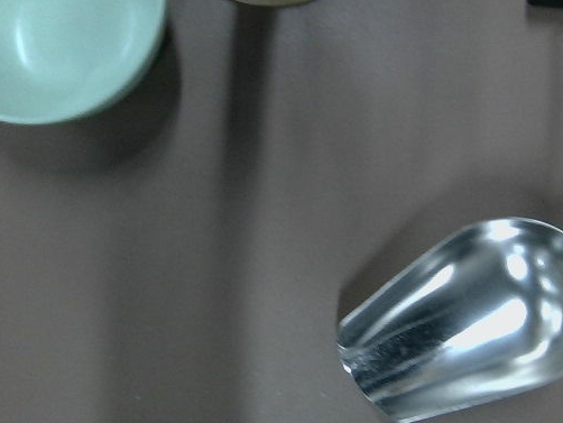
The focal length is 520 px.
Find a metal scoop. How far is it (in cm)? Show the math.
Pixel: (495, 314)
Edge pixels: (481, 222), (532, 387)
Size in the image = sqrt((532 - 481)^2 + (387 - 222)^2) = 173 px
Physical size: about 9.5 cm
Distance from the camera = focal length * physical size / size in the image = 520 * 9.5 / 173 = 28.6 cm
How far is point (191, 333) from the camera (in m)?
0.320
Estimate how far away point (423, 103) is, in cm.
31.4
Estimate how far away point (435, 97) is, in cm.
31.4
